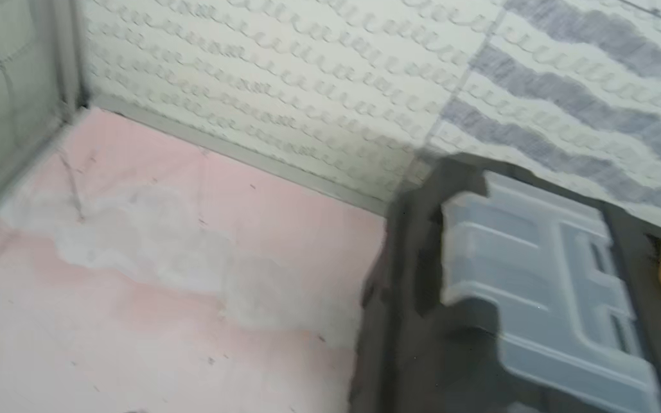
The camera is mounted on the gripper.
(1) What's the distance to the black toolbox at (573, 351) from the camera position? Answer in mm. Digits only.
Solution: 213
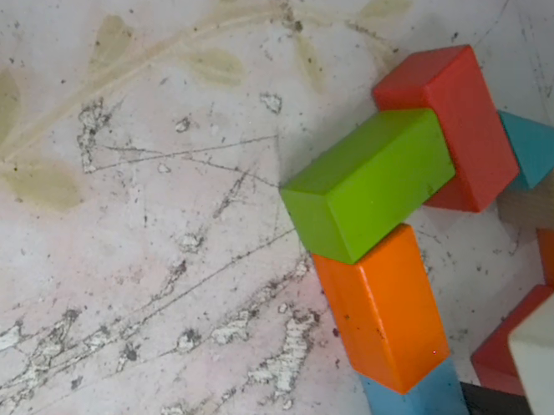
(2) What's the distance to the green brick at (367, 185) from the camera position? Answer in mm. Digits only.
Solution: 225
